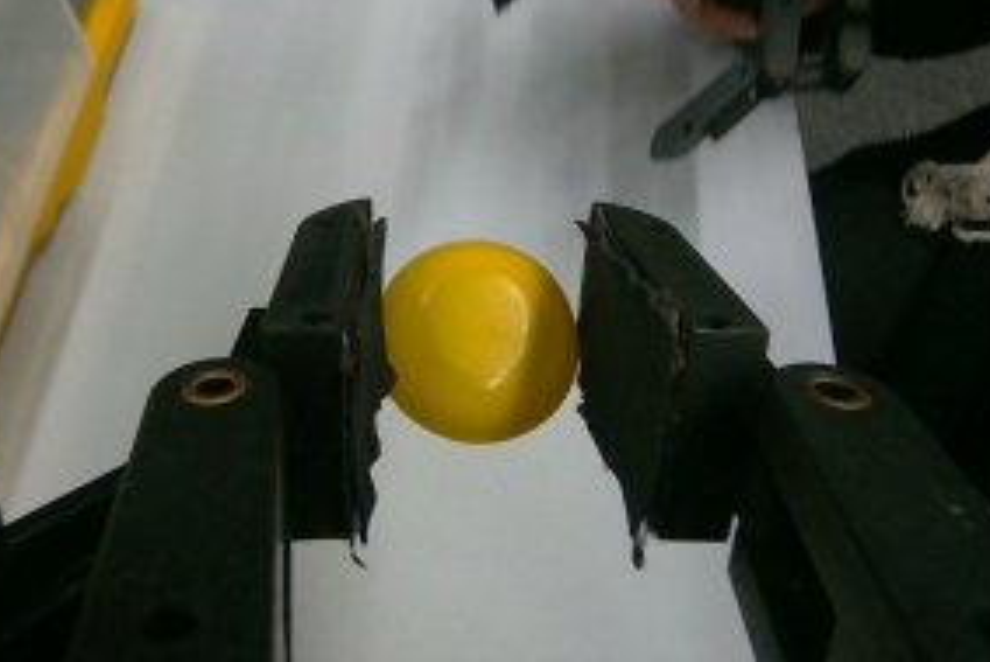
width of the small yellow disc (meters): 0.023
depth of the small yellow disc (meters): 0.089
